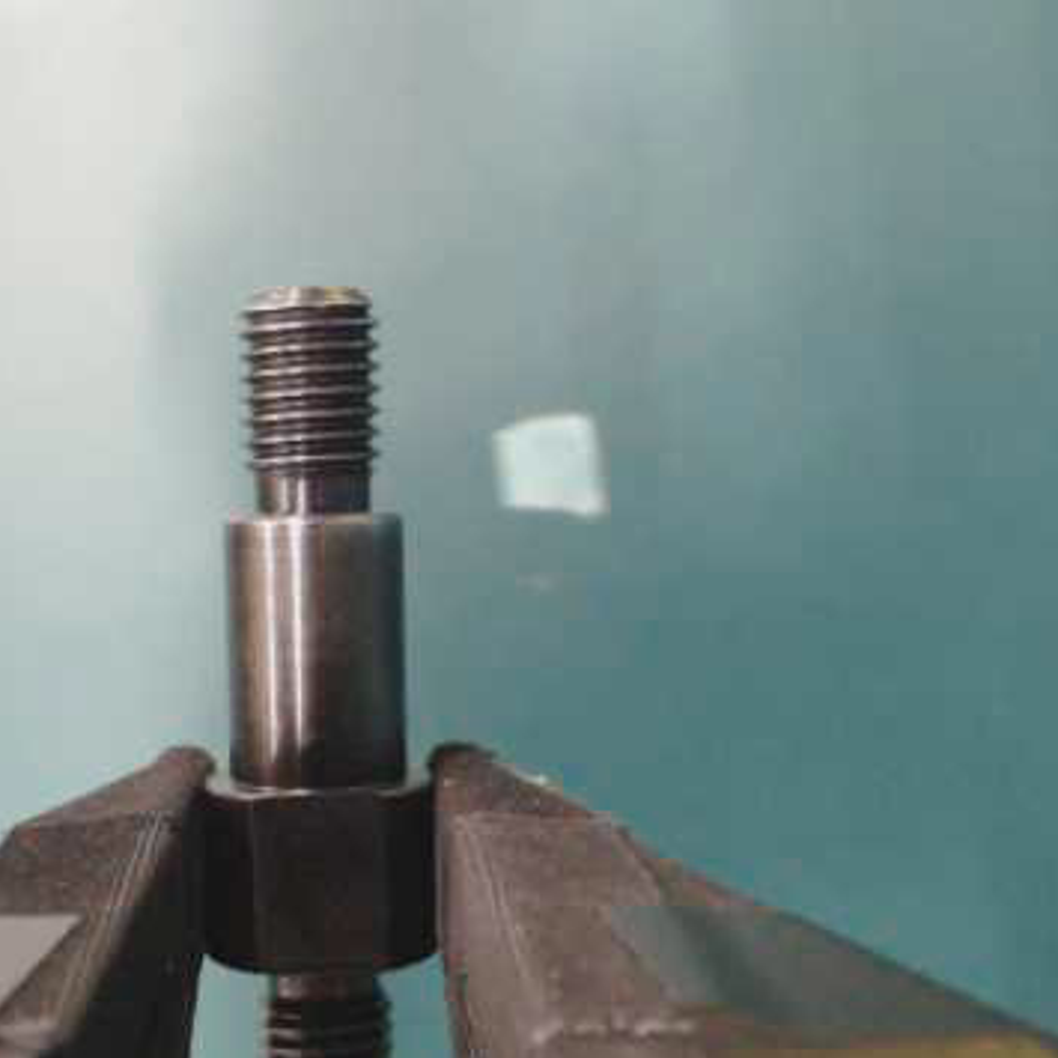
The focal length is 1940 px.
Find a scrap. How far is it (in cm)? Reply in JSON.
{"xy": [552, 460], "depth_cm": 24.8}
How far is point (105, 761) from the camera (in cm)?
24.2
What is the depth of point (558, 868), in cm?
11.3
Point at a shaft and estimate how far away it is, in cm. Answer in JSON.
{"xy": [314, 642], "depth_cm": 15.4}
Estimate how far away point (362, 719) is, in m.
0.15
